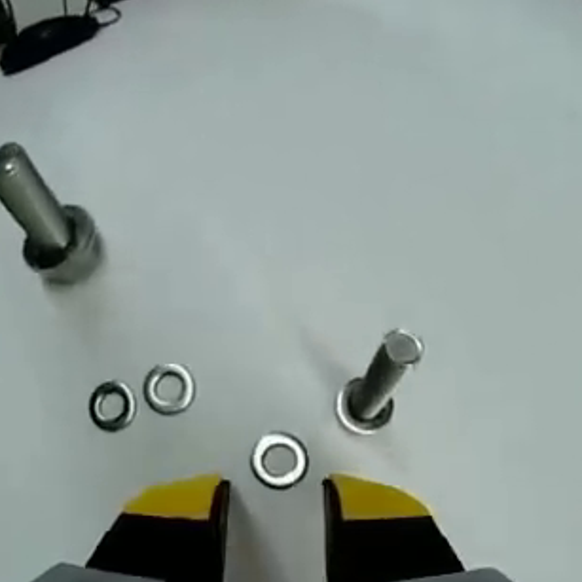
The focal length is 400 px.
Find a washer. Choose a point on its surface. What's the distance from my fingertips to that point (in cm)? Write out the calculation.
Where the fingertips would meet: pixel (294, 465), depth ≈ 12.8 cm
Washer: pixel (273, 440), depth ≈ 13.0 cm
Forward = object depth − fingertip depth = 13.0 − 12.8 = 0.2 cm
Right of the fingertips ≈ -0.7 cm
Down from the fingertips ≈ -0.8 cm
Total distance = √(forward² + right² + down²) = √(0.2² + (-0.7)² + (-0.8)²) = 1.1 cm
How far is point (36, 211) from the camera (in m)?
0.137
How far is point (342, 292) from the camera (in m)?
0.154
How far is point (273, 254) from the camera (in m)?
0.165
